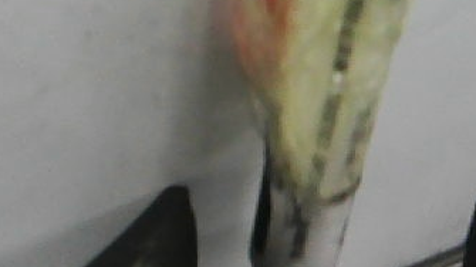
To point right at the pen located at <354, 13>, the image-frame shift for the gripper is up.
